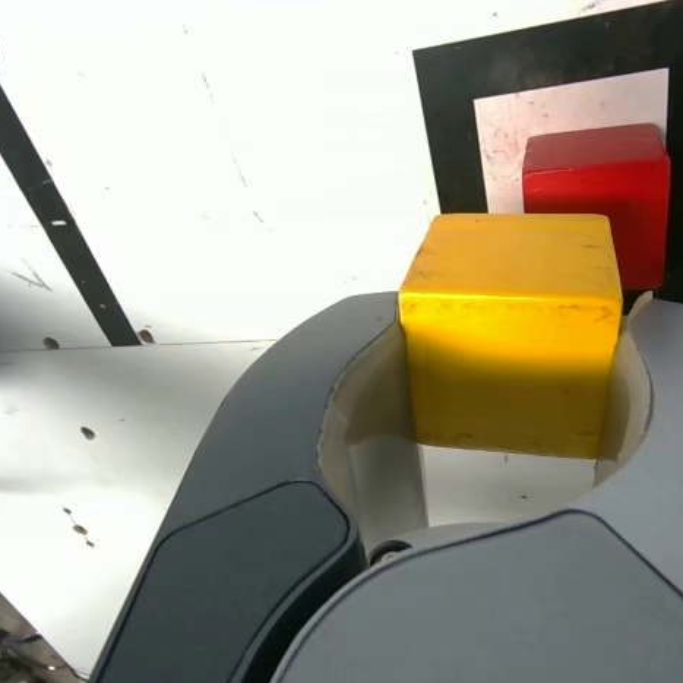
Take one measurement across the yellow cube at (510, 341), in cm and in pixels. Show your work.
Real size ≈ 5.2 cm
Edge pixels: (510, 215), (510, 451)
Size in the image = 451 - 215 = 236 px
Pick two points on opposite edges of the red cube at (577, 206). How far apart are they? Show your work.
Real size ≈ 4.0 cm
Edge pixels: (524, 206), (667, 206)
Size in the image = 667 - 524 = 143 px
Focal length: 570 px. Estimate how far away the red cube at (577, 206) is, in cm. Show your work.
Distance from the camera = focal length × real size / size in the image = 570 × 4.0 / 143 = 15.9 cm
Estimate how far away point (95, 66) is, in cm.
21.6
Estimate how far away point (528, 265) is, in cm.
10.8
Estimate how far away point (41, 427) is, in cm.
35.8
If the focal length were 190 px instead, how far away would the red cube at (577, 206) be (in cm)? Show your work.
Distance from the camera = focal length × real size / size in the image = 190 × 4.0 / 143 = 5.3 cm
